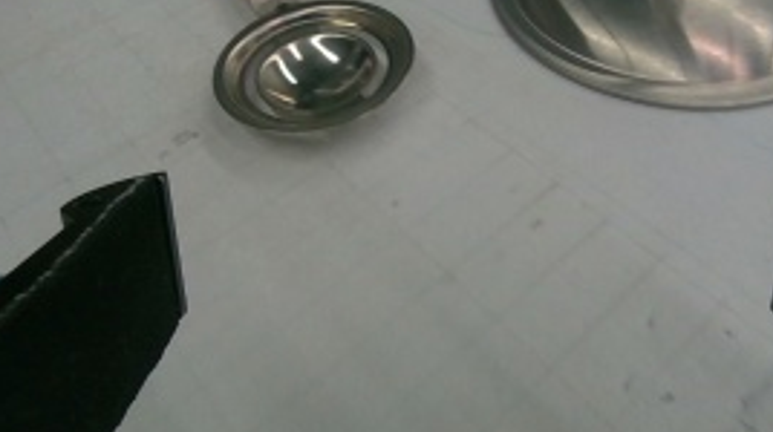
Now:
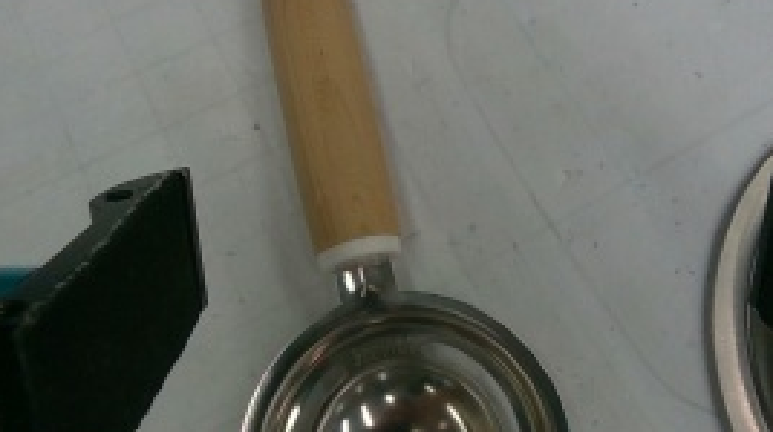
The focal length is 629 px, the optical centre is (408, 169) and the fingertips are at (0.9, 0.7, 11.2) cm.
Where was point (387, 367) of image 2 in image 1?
[298, 40]
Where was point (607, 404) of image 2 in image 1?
[441, 45]
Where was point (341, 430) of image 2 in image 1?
[276, 66]
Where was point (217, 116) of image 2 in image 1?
out of view
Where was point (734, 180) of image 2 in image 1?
out of view
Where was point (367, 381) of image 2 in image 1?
[287, 47]
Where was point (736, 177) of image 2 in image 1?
out of view
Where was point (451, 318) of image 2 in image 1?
[332, 9]
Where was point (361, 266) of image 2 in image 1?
out of view
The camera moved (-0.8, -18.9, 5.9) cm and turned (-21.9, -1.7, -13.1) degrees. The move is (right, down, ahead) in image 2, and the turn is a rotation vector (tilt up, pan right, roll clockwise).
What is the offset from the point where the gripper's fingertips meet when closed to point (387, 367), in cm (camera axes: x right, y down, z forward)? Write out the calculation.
Match in image 1: (298, 40)
Lens distortion: small
With the camera's turn undone = (298, 40) rotated by (21.9, 1.7, 13.1) degrees = (368, -269)
Disparity in y = -269 − 367 = -636 px
Pixels from centre = -269 − 169 = -438 px
Depth = (focal length × move down − pixels from centre × move ahead) ÷ disparity = (629 × (-18.9) − (-438) × 5.9) ÷ (-636) = (-11888.1 − (-2584.2)) ÷ (-636) = -9303.9 ÷ (-636) = 14.6 cm
Right of the camera = (x − centre x) × depth ÷ focal length = (387 − 408) × 14.6 ÷ 629 = -0.5 cm
Down from the camera = (y − centre y) × depth ÷ focal length = (367 − 169) × 14.6 ÷ 629 = 4.6 cm
From the fingertips = (right, down, depth) − fingertips = (-0.5, 4.6, 14.6) − (0.9, 0.7, 11.2) = (-1.4, 3.9, 3.4) cm
Is that point where the fingertips would close? no
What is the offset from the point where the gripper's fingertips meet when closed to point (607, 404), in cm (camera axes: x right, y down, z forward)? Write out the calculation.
Match in image 1: (441, 45)
Lens distortion: small
With the camera's turn undone = (441, 45) rotated by (21.9, 1.7, 13.1) degrees = (530, -223)
Disparity in y = -223 − 404 = -627 px
Pixels from centre = -223 − 169 = -392 px
Depth = (focal length × move down − pixels from centre × move ahead) ÷ disparity = (629 × (-18.9) − (-392) × 5.9) ÷ (-627) = (-11888.1 − (-2312.8)) ÷ (-627) = -9575.3 ÷ (-627) = 15.3 cm
Right of the camera = (x − centre x) × depth ÷ focal length = (607 − 408) × 15.3 ÷ 629 = 4.8 cm
Down from the camera = (y − centre y) × depth ÷ focal length = (404 − 169) × 15.3 ÷ 629 = 5.7 cm
From the fingertips = (right, down, depth) − fingertips = (4.8, 5.7, 15.3) − (0.9, 0.7, 11.2) = (3.9, 5.0, 4.1) cm
Is that point where the fingertips would close? no
